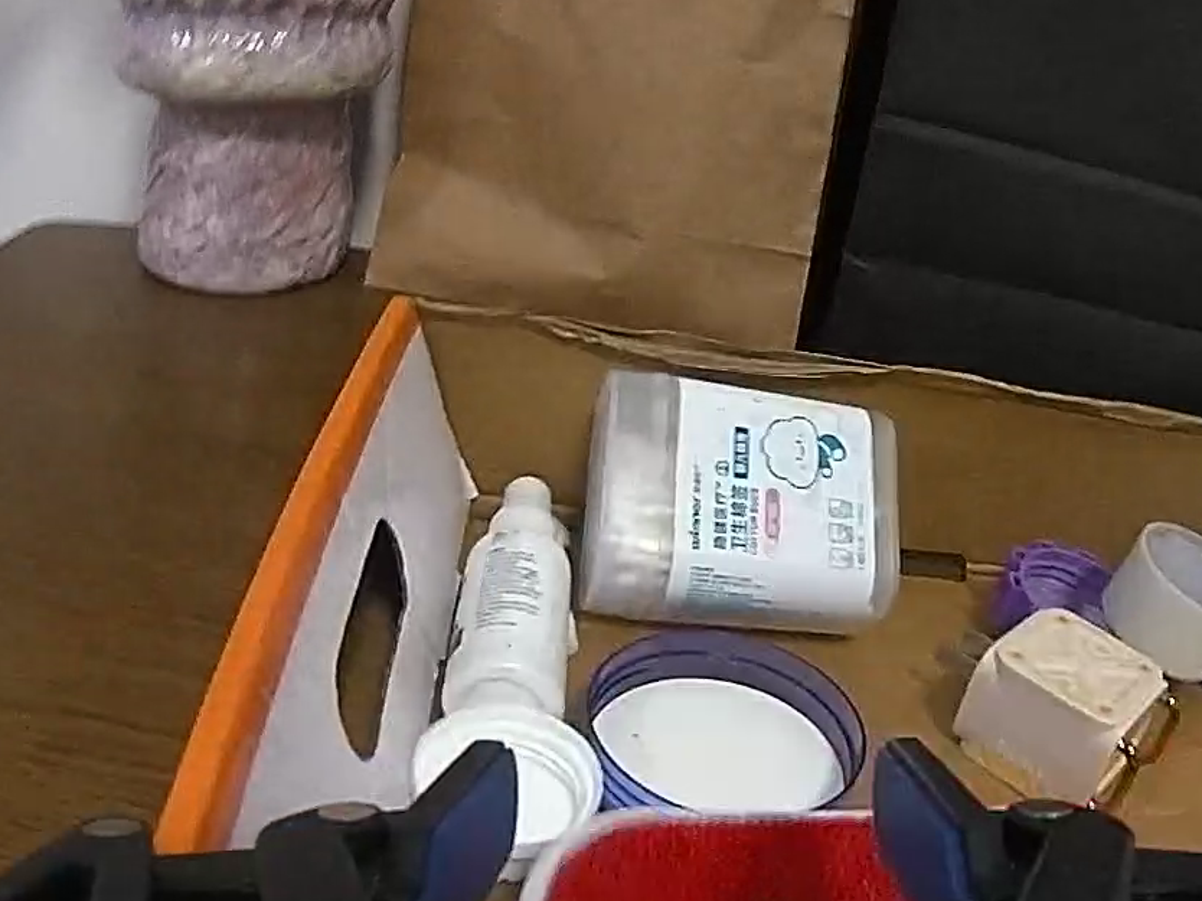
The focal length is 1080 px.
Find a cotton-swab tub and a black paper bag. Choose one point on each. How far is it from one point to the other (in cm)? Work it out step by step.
Cotton-swab tub: pixel (744, 525), depth ≈ 28.4 cm
Black paper bag: pixel (1123, 68), depth ≈ 41.9 cm
Offset across the image ≈ 26.1 cm
Depth offset = 41.9 - 28.4 = 13.5 cm
Distance = √(offset across the image² + depth offset²) = √(26.1² + 13.5²) = 29.4 cm
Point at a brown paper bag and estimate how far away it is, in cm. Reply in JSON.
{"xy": [626, 39], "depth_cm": 45.5}
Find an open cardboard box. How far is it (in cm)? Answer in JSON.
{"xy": [303, 587], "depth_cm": 18.7}
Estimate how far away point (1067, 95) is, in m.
0.426
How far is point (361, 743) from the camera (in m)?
0.201
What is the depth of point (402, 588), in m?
0.249
